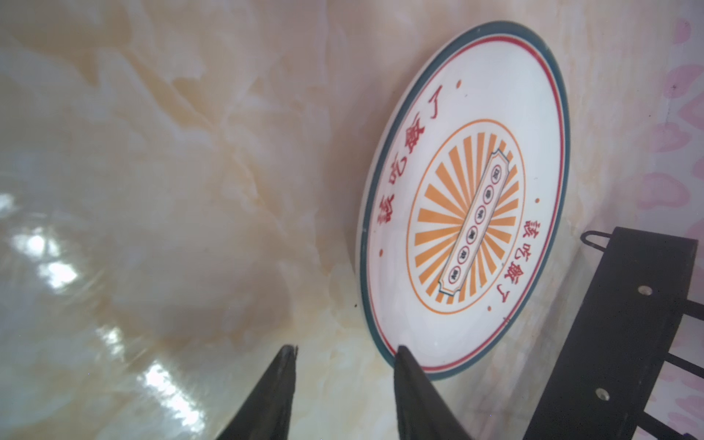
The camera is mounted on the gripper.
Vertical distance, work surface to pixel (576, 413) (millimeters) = 49
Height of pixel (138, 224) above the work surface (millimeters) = 0
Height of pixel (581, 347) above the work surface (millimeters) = 36
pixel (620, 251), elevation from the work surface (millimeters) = 32
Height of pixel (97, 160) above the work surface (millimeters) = 0
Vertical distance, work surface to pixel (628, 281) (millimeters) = 45
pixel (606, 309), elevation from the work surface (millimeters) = 40
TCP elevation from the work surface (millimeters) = 22
